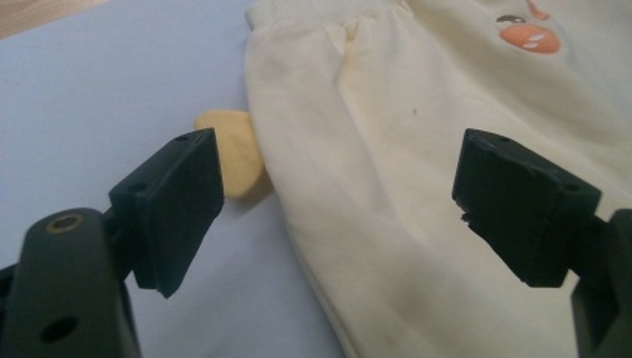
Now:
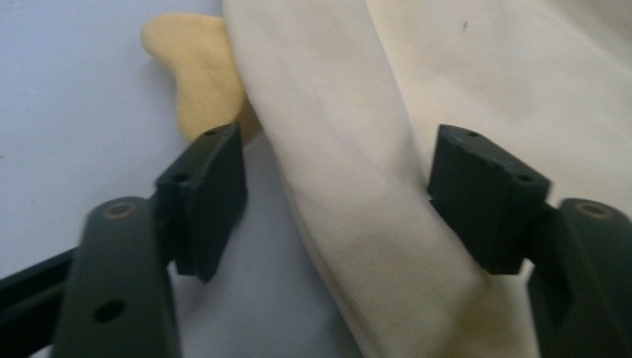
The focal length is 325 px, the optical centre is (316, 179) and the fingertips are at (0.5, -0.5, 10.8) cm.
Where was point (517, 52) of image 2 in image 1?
[460, 126]
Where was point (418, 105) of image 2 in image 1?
[386, 166]
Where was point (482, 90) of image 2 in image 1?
[431, 155]
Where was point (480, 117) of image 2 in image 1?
[432, 173]
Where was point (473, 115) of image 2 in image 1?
[426, 172]
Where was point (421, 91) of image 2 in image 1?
[385, 157]
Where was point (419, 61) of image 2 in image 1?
[382, 137]
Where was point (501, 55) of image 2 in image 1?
[447, 129]
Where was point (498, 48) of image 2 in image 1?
[445, 124]
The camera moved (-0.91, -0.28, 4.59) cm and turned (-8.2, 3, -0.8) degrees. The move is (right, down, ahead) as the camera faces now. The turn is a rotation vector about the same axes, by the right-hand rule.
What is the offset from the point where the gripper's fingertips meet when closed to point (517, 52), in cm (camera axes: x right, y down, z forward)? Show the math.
Match in image 1: (460, 126)
Lens distortion: small
Without the rotation = (460, 126) rotated by (8.2, -3, 0.8) degrees = (446, 80)
Parallax in x = 446 - 517 = -71 px
Pixels from centre = 446 - 316 = 130 px
Depth = (focal length * move right - pixels from centre * move ahead) / parallax = (325 * (-0.91) - 130 * 4.59) / (-71) = (-295.75 - 596.7) / (-71) = -892.45 / (-71) = 12.6 cm
Right of the camera = (x - centre x) * depth / focal length = (517 - 316) * 12.6 / 325 = 7.8 cm
Down from the camera = (y - centre y) * depth / focal length = (52 - 179) * 12.6 / 325 = -4.9 cm
Offset = (right, down, depth) - fingertips = (7.8, -4.9, 12.6) - (0.5, -0.5, 10.8) = (7.3, -4.4, 1.8) cm
Would the fingertips close on that exact spot? no
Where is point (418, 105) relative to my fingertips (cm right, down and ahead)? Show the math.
Match in image 1: (386, 166)
Lens distortion: small
Without the rotation = (386, 166) rotated by (8.2, -3, 0.8) degrees = (370, 120)
Parallax in x = 370 - 418 = -48 px
Pixels from centre = 370 - 316 = 54 px
Depth = (focal length * move right - pixels from centre * move ahead) / parallax = (325 * (-0.91) - 54 * 4.59) / (-48) = (-295.75 - 247.86) / (-48) = -543.61 / (-48) = 11.3 cm
Right of the camera = (x - centre x) * depth / focal length = (418 - 316) * 11.3 / 325 = 3.5 cm
Down from the camera = (y - centre y) * depth / focal length = (105 - 179) * 11.3 / 325 = -2.6 cm
Offset = (right, down, depth) - fingertips = (3.5, -2.6, 11.3) - (0.5, -0.5, 10.8) = (3.0, -2.1, 0.5) cm
Would the fingertips close on that exact spot? no
